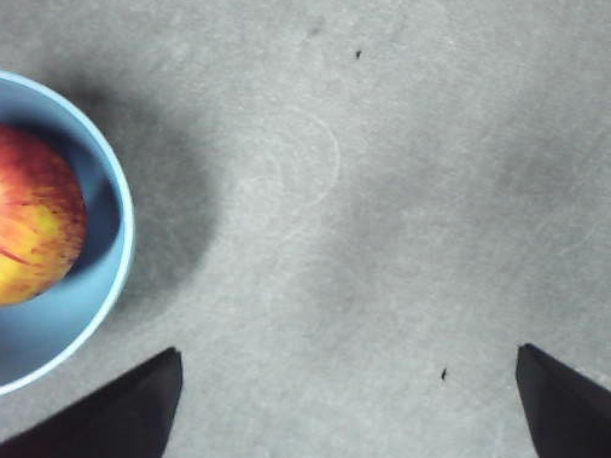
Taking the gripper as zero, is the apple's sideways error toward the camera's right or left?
left
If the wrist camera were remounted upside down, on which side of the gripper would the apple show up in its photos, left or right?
right
